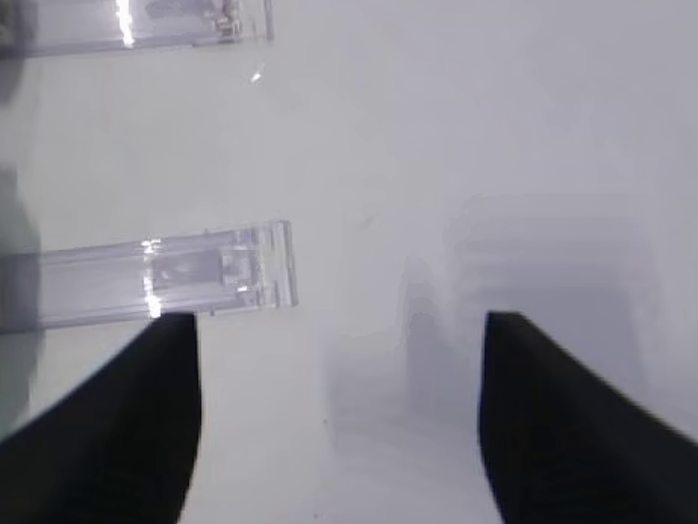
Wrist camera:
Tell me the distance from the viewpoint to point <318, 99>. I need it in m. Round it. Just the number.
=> 0.34
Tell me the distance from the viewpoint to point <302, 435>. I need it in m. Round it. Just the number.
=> 0.32
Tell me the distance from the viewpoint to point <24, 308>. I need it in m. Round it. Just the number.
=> 0.33
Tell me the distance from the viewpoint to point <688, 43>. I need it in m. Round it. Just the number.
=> 0.34
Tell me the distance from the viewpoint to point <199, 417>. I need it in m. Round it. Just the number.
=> 0.12
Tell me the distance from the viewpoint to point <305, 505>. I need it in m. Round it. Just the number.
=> 0.32
